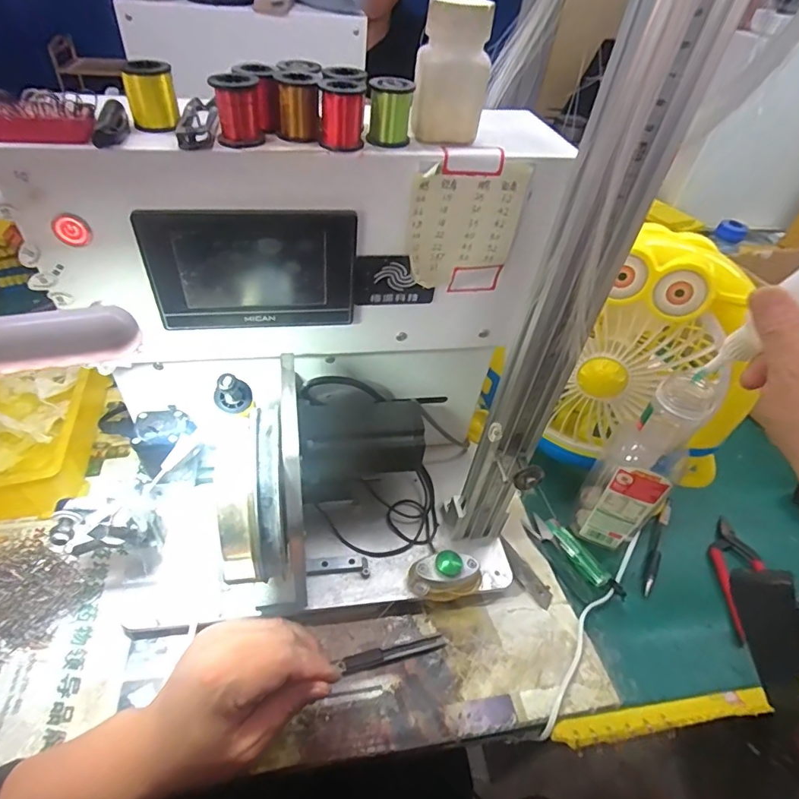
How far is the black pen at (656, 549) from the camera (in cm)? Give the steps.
Edge pixels: (667, 501), (646, 598)
Actual span across the view ≈ 10.4 cm
Span in pixels = √((667 - 646)² + (598 - 501)²) = 99 px
Focal length ≈ 480 px
Distance from the camera = focal length × actual span / span in pixels = 480 × 10.4 / 99 = 50.4 cm
